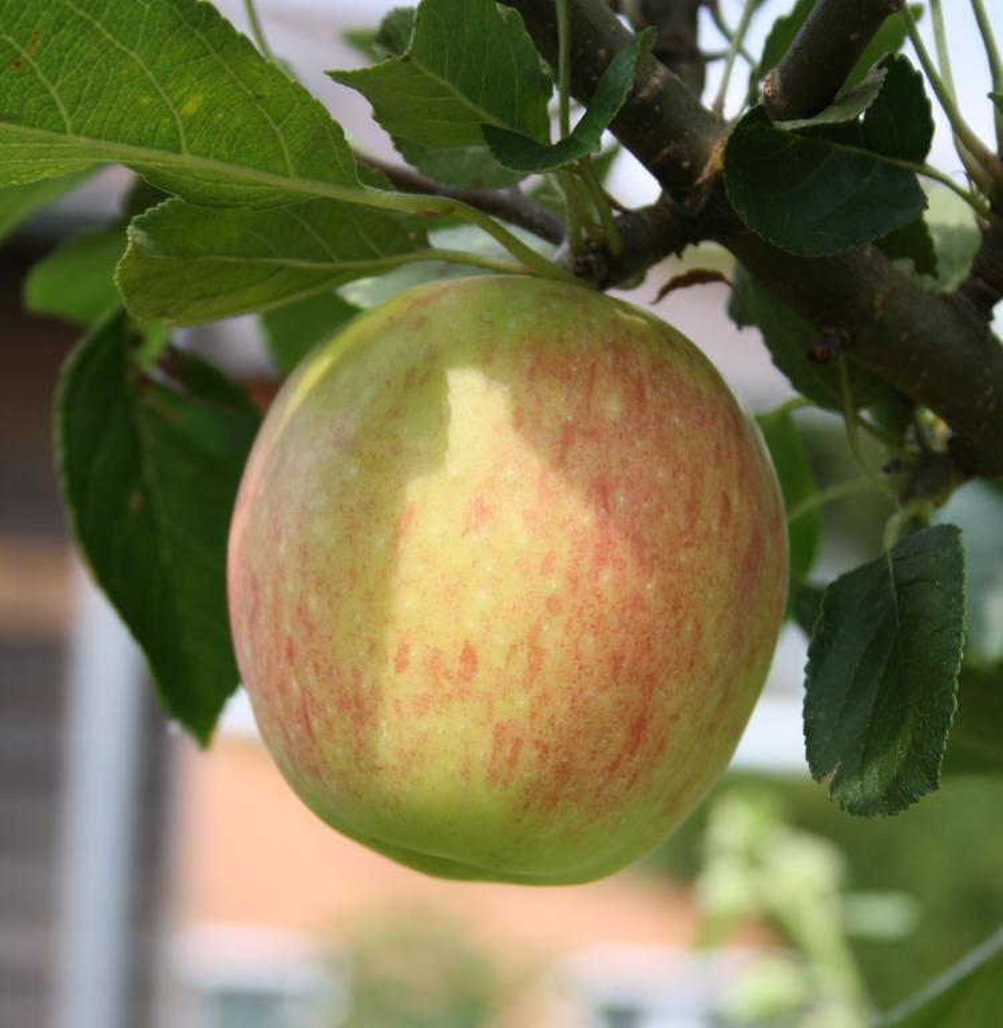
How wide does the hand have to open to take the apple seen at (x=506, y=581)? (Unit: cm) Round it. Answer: roughly 7cm
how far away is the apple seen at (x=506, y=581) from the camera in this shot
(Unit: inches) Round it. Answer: Roughly 12in from the viewpoint.
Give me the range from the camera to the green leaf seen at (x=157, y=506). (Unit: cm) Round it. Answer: 41cm.
